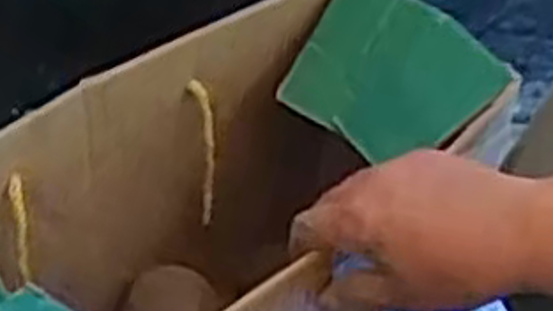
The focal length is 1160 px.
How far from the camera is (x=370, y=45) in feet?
2.29

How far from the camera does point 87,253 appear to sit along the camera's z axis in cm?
69.4

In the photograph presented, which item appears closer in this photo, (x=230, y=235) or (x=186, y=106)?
(x=186, y=106)

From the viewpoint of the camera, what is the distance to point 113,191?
2.222ft

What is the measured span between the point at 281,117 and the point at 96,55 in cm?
33.1

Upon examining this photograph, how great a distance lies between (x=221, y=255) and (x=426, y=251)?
26.6 cm

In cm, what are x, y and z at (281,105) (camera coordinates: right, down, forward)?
(0.3, -2.9, 68.1)

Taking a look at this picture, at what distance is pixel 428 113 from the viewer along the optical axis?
2.422 feet

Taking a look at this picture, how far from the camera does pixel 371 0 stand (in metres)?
0.69

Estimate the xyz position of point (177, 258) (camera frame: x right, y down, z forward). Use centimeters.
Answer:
(-6.3, 6.6, 73.5)

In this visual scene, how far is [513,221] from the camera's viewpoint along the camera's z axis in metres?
0.48

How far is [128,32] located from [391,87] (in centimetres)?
31.9

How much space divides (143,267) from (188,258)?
2.9cm

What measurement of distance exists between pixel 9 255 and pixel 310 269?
16.6cm

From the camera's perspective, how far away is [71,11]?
0.93 meters

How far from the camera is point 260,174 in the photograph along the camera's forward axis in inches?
28.27

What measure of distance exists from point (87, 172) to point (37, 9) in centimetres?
31.1

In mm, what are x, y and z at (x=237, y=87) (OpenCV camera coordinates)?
(-22, -39, 670)

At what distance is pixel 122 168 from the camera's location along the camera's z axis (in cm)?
67.1
